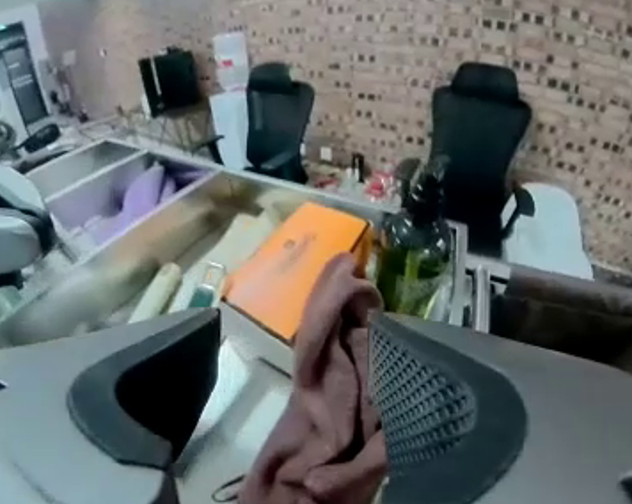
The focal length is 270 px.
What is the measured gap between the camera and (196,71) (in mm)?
2227

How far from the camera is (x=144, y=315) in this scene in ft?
0.916

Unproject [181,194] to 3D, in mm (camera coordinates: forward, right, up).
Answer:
(346, -192, 76)

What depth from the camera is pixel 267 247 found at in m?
0.273

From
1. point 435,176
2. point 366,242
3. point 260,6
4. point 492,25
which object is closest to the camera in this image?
point 435,176

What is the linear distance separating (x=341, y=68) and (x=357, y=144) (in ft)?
1.941

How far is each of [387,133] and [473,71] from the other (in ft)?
2.403

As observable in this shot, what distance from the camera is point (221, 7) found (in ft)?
5.373

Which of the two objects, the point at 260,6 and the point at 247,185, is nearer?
the point at 247,185

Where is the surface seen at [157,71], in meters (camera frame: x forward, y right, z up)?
(1.778, -1.444, 1.562)

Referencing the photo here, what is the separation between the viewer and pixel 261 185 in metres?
0.393

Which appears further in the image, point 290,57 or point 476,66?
point 290,57

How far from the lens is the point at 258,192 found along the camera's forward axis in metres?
0.404

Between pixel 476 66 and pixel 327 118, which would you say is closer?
pixel 476 66

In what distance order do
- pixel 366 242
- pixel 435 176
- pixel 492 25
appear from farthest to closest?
pixel 492 25 → pixel 366 242 → pixel 435 176

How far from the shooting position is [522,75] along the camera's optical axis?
1.087 metres

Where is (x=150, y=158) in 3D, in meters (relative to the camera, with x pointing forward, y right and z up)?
(0.466, -0.345, 0.179)

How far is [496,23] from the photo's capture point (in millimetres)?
968

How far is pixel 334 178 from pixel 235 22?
166.2cm

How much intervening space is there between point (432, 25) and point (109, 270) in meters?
1.827

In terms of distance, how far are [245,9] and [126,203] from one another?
7.328 feet

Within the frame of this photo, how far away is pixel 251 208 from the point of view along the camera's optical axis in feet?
1.413

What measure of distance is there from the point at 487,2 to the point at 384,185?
121.3 cm
